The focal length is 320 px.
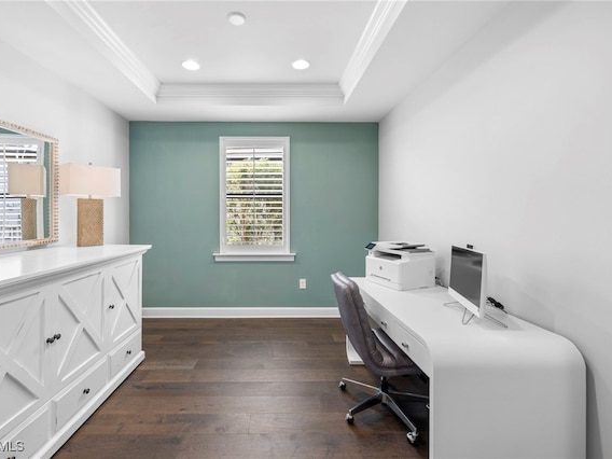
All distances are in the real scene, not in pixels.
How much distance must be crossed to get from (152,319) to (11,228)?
1.97m

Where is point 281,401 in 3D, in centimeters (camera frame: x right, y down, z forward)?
(-17, 115, 212)

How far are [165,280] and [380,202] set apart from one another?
2722 mm

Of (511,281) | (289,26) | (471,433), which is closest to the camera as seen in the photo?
(471,433)

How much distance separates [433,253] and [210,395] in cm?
186

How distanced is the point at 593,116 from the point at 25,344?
2.64m

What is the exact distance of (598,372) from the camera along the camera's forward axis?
1.30 meters

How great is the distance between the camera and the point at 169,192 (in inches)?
144

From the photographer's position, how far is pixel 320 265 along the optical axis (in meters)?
3.82

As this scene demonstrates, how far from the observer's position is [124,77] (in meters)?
2.48

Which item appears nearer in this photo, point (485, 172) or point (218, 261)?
point (485, 172)

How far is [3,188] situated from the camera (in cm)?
191

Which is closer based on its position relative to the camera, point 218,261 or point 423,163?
point 423,163

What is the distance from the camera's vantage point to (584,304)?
1351 mm

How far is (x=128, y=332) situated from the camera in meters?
2.42

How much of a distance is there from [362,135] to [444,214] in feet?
5.82

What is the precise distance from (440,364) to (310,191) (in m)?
2.71

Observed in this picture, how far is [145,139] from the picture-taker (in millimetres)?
3616

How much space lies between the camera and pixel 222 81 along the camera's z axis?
3.01 m

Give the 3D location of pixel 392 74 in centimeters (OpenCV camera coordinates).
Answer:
(68, -122, 252)

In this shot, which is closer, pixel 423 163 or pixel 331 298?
pixel 423 163

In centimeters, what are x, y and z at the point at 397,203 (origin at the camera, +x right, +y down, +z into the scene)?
(93, -27, 330)

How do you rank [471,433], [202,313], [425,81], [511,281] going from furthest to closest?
[202,313] → [425,81] → [511,281] → [471,433]
